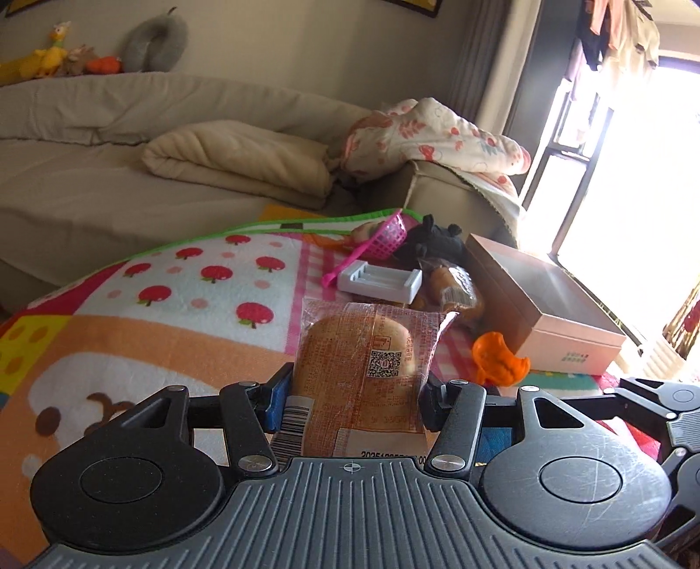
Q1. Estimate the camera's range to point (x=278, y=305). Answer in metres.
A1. approximately 0.278 m

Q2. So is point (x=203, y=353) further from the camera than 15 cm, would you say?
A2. yep

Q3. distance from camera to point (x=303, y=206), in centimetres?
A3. approximately 71.9 cm

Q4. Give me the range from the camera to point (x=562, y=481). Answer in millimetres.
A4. approximately 46 mm

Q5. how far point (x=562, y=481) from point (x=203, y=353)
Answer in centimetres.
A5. approximately 21.4 cm

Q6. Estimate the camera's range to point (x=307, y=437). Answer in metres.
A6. approximately 0.104 m

